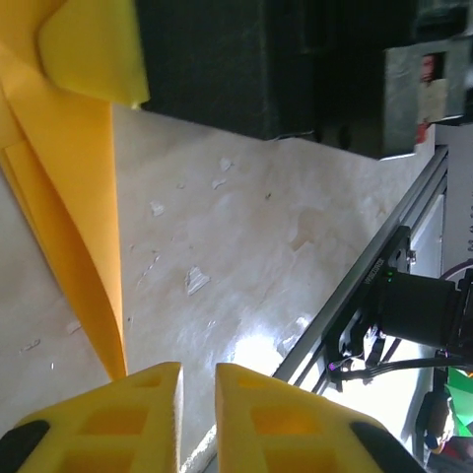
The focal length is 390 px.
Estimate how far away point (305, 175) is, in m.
0.250
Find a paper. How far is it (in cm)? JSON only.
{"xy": [48, 133], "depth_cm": 11.7}
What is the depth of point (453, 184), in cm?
57.3
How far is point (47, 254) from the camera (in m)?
0.124
